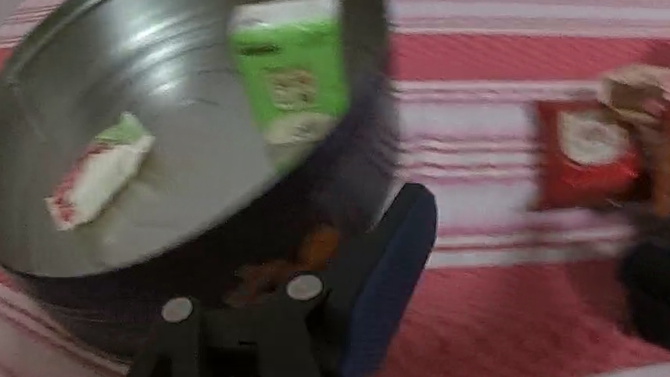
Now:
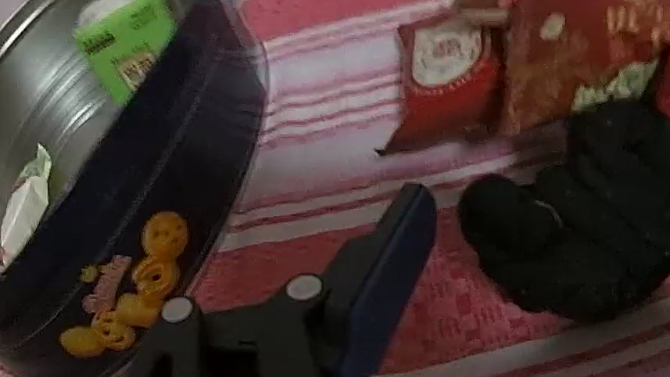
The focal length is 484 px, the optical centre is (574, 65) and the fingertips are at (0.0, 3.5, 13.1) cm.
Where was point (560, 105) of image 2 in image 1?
out of view
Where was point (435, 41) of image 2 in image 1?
[582, 124]
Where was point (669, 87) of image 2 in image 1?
out of view
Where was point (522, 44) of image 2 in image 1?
out of view
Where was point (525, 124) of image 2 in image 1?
out of view
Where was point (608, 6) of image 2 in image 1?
out of view
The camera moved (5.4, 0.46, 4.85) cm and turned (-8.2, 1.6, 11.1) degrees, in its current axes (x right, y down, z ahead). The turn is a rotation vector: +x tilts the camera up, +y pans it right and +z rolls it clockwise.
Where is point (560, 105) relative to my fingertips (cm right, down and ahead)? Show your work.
Same point in image 1: out of view, so can't triangulate
Depth by eye ≈ 15.2 cm
Right of the camera = (x - centre x) × depth / focal length = (560 - 574) × 15.2 / 484 = -0.4 cm
Down from the camera = (y - centre y) × depth / focal length = (105 - 65) × 15.2 / 484 = 1.3 cm
Offset = (right, down, depth) - fingertips = (-0.4, 1.3, 15.2) - (0.0, 3.5, 13.1) = (-0.4, -2.2, 2.1) cm
Would the fingertips close on that exact spot? no
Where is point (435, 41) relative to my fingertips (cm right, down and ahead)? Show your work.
Same point in image 1: (582, 124)
Lens distortion: small
Corrected for the turn = (582, 124) rotated by (8.2, -1.6, -11.1) degrees = (573, 54)
Disparity in x = 573 - 435 = 138 px
Pixels from centre = 573 - 574 = -1 px
Depth = (focal length × move right - pixels from centre × move ahead) / disparity = (484 × 5.4 - (-1) × 4.85) / 138 = (2613.6 - (-4.85)) / 138 = 2618.45 / 138 = 19.0 cm
Right of the camera ≈ -5.6 cm
Down from the camera ≈ -1.0 cm
Offset = (right, down, depth) - fingertips = (-5.6, -1.0, 19.0) - (0.0, 3.5, 13.1) = (-5.6, -4.5, 5.9) cm
Would the fingertips close on that exact spot? no
